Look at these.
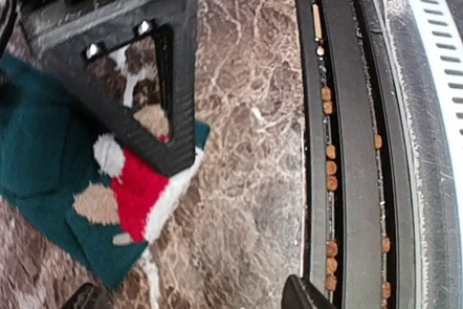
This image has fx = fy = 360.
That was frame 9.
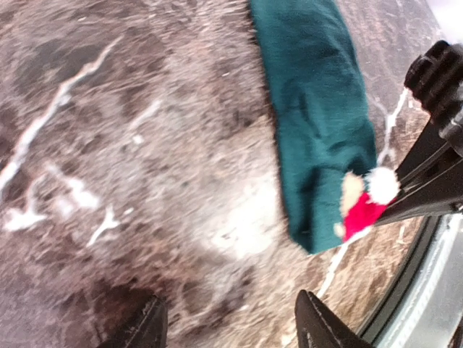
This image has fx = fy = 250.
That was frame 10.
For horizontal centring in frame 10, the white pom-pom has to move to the left.
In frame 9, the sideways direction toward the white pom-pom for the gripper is left.
